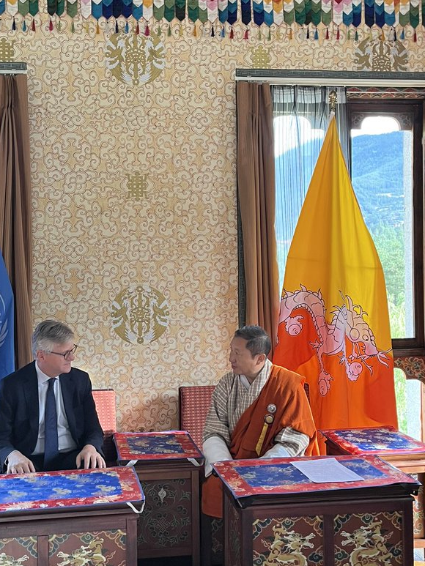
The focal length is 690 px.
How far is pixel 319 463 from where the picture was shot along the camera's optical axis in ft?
9.72

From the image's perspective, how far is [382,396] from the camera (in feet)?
13.1

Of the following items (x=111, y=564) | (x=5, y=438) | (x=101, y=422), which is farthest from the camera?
(x=101, y=422)

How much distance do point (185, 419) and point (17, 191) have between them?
1590mm

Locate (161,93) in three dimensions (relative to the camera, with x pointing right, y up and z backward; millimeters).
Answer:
(-296, 1104, -3989)

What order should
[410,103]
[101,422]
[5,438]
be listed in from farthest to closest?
[410,103] > [101,422] > [5,438]

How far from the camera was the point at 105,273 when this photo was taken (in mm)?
3963

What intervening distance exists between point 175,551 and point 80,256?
165cm

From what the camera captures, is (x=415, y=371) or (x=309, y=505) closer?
(x=309, y=505)

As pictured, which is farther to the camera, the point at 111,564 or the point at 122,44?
the point at 122,44

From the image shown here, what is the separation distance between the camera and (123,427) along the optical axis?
4035 mm

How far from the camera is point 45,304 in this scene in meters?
3.91

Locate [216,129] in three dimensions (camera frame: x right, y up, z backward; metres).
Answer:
(0.02, 0.90, -4.06)

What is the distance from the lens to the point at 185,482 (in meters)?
3.38

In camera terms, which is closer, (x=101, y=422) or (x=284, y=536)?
(x=284, y=536)

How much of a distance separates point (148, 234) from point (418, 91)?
1930mm

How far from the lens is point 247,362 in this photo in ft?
10.7

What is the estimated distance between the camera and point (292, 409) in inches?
129

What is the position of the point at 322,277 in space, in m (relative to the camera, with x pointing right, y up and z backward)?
(0.64, 0.03, -4.06)

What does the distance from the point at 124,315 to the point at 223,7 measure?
191 cm

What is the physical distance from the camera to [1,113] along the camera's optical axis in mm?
3713

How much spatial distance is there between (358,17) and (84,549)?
3.39 m

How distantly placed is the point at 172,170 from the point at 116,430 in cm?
154
